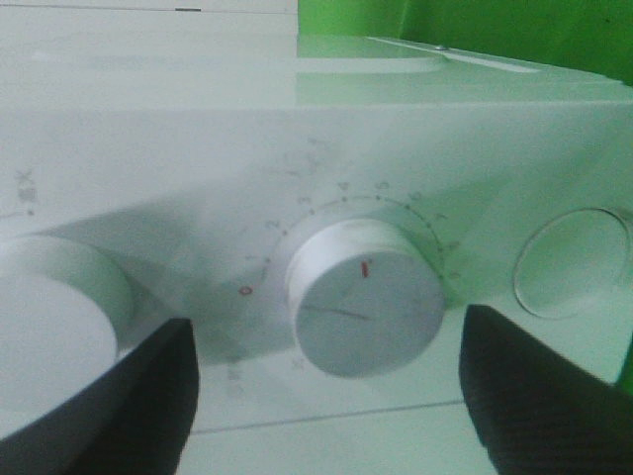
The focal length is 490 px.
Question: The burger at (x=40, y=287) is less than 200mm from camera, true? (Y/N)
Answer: No burger in view, so I can't say.

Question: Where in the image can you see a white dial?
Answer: (x=365, y=298)

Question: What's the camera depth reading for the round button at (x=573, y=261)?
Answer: It's roughly 130mm from the lens.

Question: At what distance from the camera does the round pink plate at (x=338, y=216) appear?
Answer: I can't spot any round pink plate.

